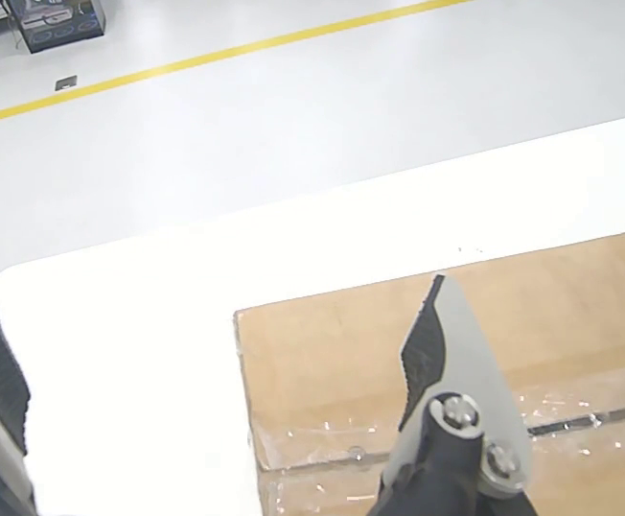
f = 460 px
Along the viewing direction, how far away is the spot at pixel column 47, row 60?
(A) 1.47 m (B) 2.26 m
B

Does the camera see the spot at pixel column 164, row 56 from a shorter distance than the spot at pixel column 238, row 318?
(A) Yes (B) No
B

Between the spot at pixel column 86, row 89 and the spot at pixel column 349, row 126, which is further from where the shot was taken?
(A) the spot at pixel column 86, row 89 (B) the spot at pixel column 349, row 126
A

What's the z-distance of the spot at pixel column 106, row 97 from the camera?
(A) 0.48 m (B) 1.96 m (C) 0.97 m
B

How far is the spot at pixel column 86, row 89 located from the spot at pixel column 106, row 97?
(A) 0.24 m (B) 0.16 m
B

